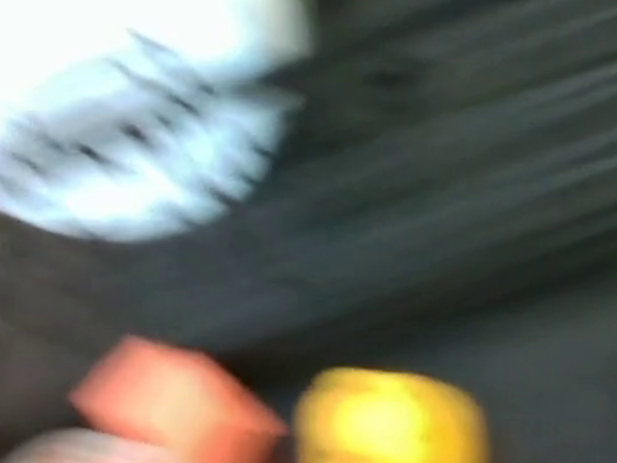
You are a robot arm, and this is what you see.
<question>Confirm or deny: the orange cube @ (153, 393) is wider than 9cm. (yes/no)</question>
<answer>No.</answer>
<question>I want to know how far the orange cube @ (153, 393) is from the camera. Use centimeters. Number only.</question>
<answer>43.7</answer>
